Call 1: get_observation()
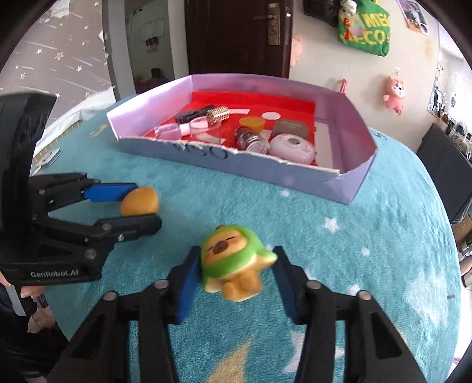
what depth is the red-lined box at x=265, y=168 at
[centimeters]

15.7 centimetres

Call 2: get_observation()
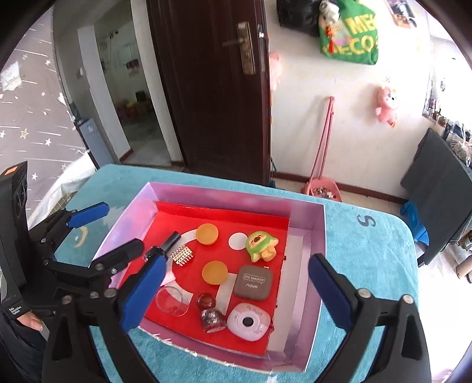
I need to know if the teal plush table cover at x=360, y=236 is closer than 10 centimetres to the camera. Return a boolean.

False

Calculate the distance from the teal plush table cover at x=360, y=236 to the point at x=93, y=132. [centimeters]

251.1 centimetres

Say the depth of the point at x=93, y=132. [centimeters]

154.9 centimetres

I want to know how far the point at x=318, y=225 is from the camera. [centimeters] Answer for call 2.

24.6 centimetres

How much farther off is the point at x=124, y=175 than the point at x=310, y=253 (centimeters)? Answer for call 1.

6.7 centimetres

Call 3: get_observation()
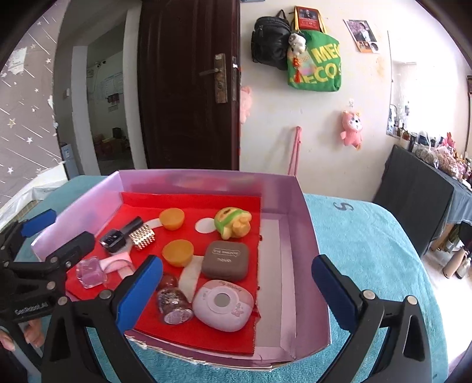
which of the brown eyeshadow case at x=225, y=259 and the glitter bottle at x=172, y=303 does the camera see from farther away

The brown eyeshadow case

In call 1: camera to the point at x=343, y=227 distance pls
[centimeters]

14.1 centimetres

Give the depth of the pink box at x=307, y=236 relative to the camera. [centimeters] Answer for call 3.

16.4 centimetres

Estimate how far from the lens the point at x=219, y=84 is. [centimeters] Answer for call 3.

72.1 centimetres

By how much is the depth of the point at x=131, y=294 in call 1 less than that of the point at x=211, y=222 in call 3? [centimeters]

19.3 centimetres

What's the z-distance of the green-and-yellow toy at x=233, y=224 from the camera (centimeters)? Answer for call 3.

21.4 centimetres

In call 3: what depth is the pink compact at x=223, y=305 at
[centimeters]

13.3 centimetres

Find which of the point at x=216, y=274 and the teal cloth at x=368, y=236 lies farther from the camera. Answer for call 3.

The teal cloth at x=368, y=236

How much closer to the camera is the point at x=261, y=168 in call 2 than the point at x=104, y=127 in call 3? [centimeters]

236.4 centimetres

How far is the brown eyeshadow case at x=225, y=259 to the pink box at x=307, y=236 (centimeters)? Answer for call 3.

8.6 centimetres

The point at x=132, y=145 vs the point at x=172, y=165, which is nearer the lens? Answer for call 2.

The point at x=172, y=165

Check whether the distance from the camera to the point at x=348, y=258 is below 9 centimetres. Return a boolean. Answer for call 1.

False

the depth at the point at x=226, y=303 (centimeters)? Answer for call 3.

13.5 centimetres

